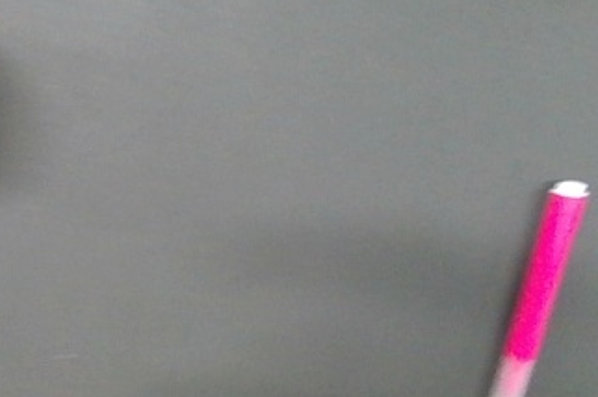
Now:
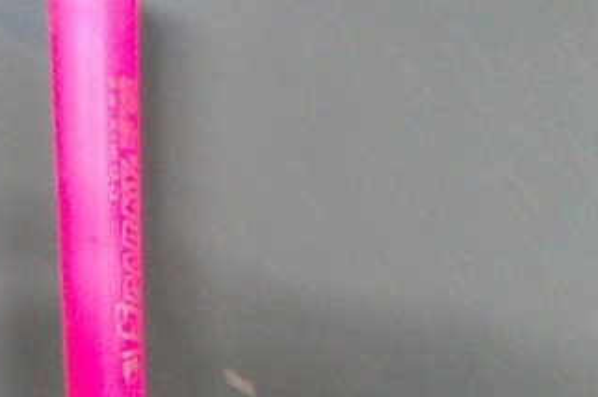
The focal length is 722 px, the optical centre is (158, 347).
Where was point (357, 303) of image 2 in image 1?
out of view
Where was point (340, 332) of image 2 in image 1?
[591, 269]
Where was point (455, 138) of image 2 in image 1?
out of view
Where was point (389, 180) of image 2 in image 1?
out of view
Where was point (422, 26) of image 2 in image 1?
out of view
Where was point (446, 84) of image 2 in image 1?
out of view
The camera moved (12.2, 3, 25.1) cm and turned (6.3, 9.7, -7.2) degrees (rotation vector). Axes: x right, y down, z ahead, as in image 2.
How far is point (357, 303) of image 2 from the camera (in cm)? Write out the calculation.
In image 1: out of view, so can't triangulate
Depth ~ 16.2 cm
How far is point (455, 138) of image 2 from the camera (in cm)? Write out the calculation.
In image 1: out of view, so can't triangulate
Depth ~ 15.3 cm
